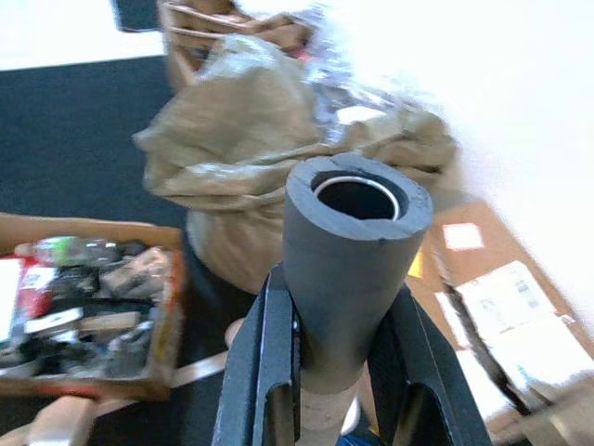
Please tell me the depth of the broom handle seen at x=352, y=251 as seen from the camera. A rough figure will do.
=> 0.06 m.
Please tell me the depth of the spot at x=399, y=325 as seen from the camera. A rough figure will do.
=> 0.08 m.
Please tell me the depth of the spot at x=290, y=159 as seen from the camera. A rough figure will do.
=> 0.69 m.
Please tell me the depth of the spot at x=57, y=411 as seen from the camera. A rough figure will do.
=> 0.69 m.
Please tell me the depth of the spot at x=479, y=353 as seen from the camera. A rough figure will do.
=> 0.64 m.
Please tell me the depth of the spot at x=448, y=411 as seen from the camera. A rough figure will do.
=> 0.06 m.
